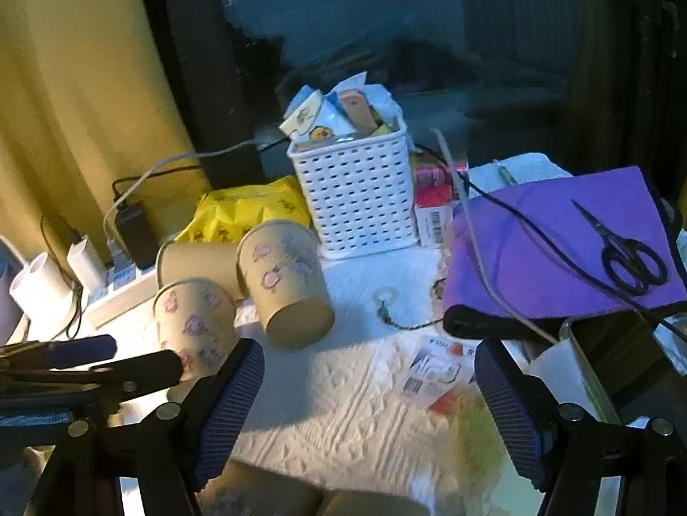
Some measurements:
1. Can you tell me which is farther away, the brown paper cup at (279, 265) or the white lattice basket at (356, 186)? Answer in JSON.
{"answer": "white lattice basket"}
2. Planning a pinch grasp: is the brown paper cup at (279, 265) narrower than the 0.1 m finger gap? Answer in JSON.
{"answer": true}
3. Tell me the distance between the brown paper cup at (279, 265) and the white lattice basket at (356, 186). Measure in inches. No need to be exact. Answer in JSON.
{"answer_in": 4}
